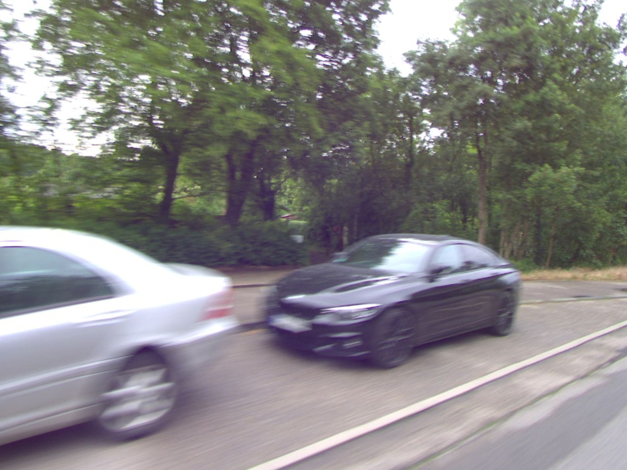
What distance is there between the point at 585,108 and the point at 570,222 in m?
5.27

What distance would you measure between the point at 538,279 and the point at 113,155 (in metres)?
14.3

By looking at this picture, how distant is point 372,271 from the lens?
606cm

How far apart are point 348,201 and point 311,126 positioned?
16464mm

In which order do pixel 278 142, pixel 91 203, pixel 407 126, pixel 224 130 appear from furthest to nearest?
1. pixel 407 126
2. pixel 91 203
3. pixel 278 142
4. pixel 224 130

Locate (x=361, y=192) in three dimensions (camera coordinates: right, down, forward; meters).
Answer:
(2.69, -2.39, 29.17)

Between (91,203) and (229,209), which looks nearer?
(91,203)

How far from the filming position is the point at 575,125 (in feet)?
59.0

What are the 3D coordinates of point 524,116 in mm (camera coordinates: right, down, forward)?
(7235, -3956, 17964)

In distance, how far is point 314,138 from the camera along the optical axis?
15.6 metres

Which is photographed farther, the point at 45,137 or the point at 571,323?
the point at 45,137

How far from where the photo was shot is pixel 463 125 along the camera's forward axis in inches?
664

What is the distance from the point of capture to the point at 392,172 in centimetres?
2407

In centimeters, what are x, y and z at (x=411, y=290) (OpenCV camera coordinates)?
(109, 61, 577)

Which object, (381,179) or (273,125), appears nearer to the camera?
(273,125)

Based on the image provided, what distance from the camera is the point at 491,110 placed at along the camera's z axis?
1656cm

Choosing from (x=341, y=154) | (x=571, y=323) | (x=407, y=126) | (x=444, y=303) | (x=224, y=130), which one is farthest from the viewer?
(x=407, y=126)

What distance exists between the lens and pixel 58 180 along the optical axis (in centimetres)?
1512

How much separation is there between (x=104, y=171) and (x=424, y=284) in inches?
534

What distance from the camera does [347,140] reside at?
1721cm

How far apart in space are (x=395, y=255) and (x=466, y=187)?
19797 millimetres

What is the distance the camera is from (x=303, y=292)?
570 cm

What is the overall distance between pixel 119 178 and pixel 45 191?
3.07 m
